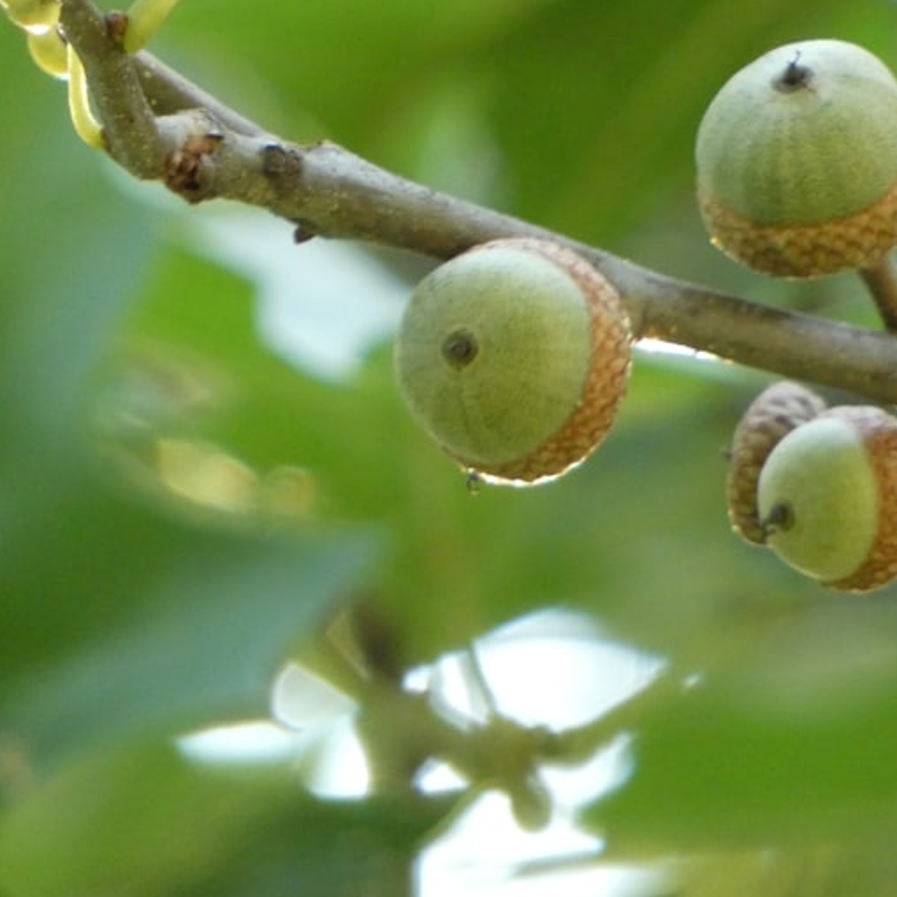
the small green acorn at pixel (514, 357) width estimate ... 0.5 in
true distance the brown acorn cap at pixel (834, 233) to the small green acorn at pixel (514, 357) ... 0.8 in
